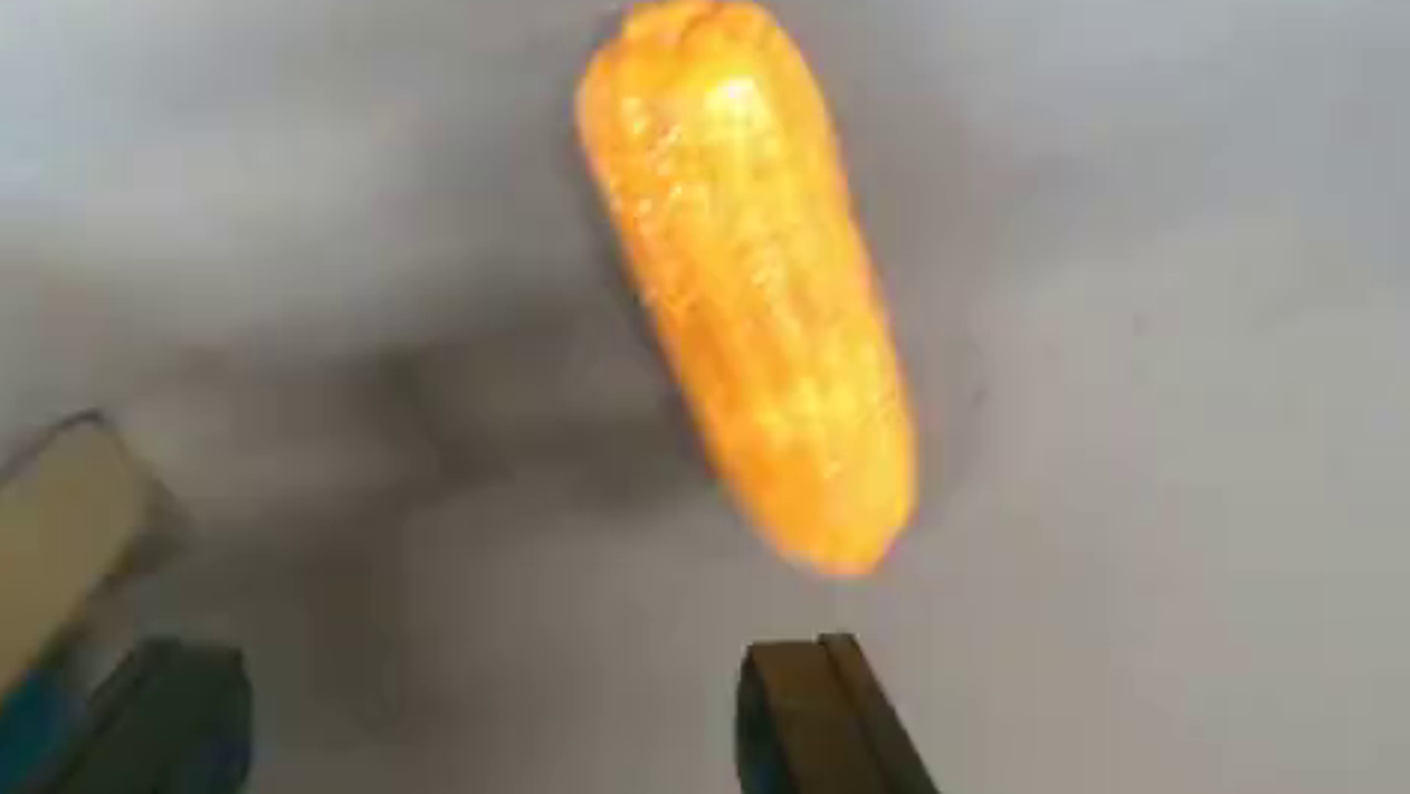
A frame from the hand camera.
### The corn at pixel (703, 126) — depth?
214 mm

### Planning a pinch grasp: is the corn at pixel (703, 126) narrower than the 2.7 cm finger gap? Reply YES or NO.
NO

